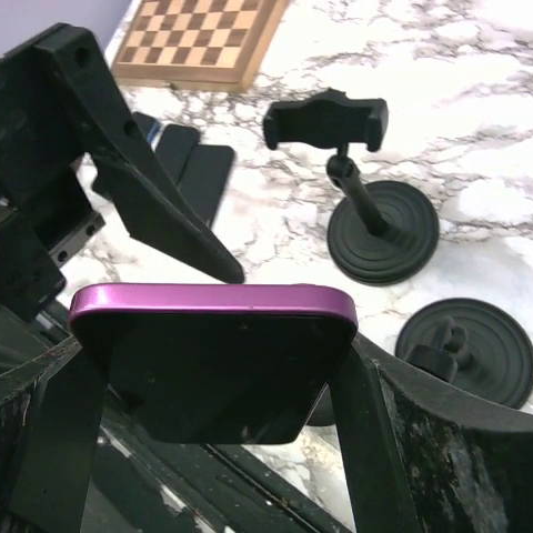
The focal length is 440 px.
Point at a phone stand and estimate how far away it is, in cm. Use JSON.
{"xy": [461, 339], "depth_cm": 37.0}
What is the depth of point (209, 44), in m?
0.634
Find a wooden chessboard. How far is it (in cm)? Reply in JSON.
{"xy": [199, 44], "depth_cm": 64.6}
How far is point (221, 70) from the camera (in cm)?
60.8
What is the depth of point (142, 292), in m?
0.099
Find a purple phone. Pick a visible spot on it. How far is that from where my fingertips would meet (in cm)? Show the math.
Where the fingertips would meet: pixel (220, 326), depth ≈ 14.9 cm
Purple phone: pixel (209, 363), depth ≈ 12.1 cm
Ahead = object depth − fingertip depth = 12.1 − 14.9 = -2.8 cm
Right of the fingertips ≈ -0.2 cm
Down from the fingertips ≈ 0.7 cm
Straight-line distance = √(ahead² + right² + down²) = √((-2.8)² + (-0.2)² + 0.7²) = 2.9 cm
